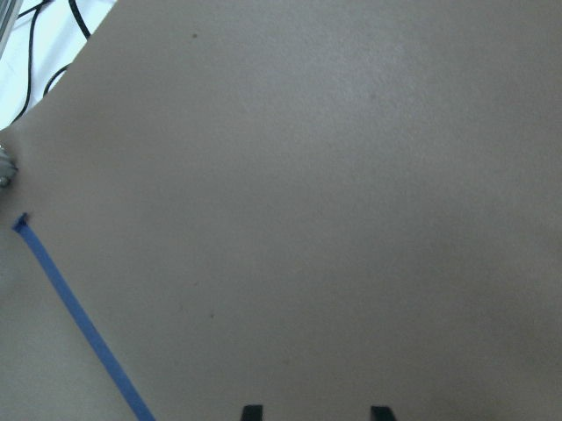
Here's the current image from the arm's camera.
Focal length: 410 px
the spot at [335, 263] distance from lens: 0.21 m.
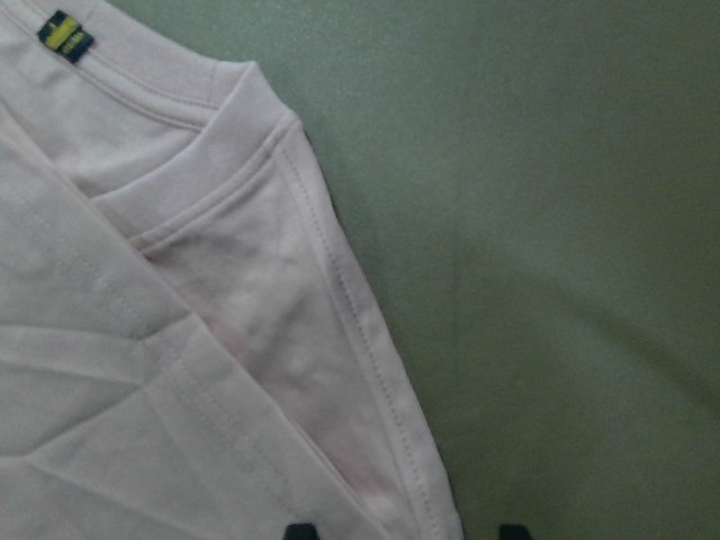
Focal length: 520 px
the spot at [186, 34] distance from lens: 0.17 m.
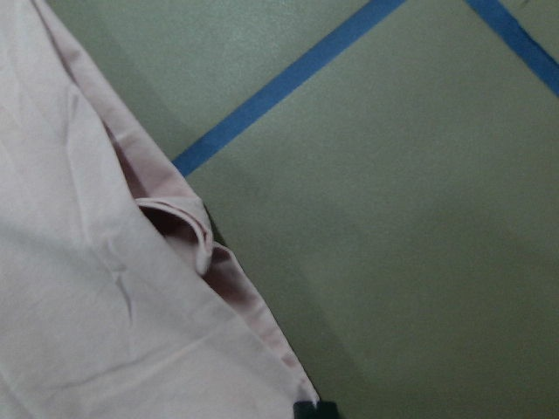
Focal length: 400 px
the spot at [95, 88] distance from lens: 0.19 m.
